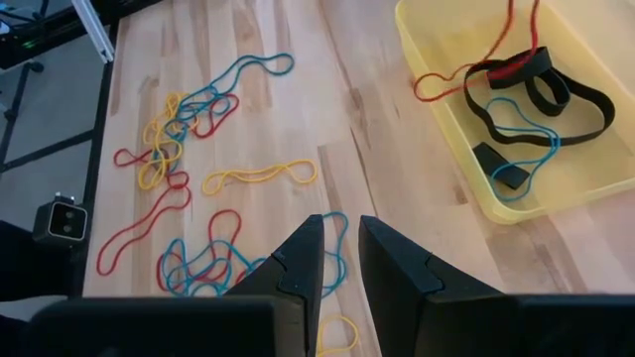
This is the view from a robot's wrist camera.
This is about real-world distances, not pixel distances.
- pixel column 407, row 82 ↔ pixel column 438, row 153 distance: 9.9 centimetres
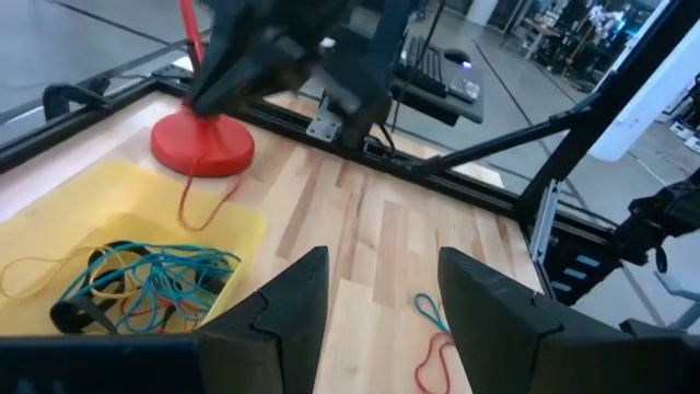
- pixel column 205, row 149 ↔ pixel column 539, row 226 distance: 57.1 centimetres
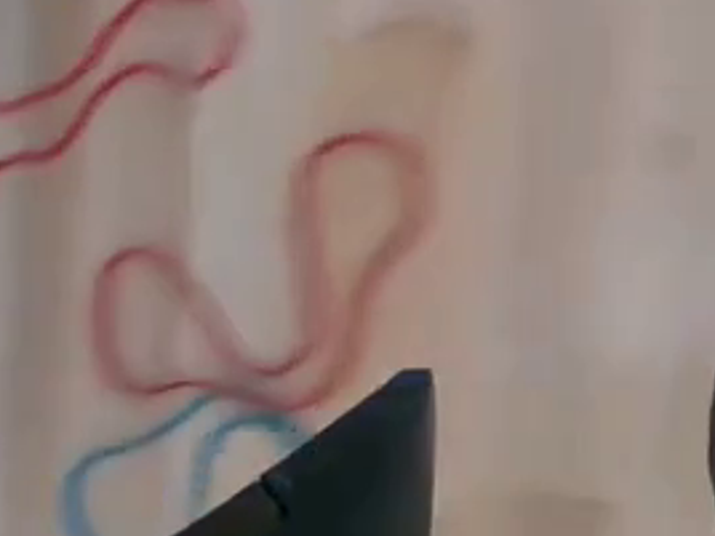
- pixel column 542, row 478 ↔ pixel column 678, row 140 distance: 9.3 centimetres
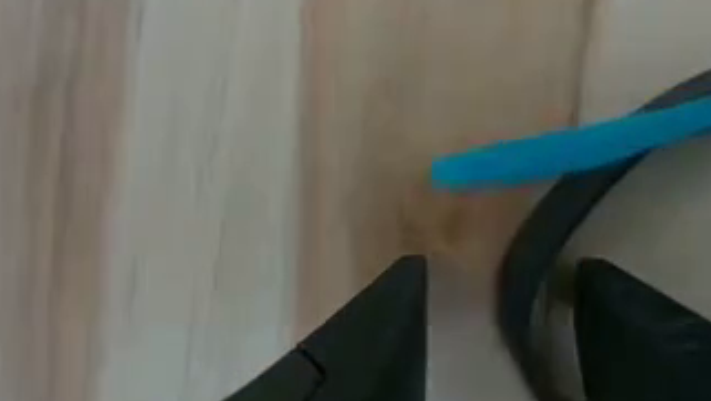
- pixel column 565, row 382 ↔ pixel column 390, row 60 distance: 5.6 centimetres
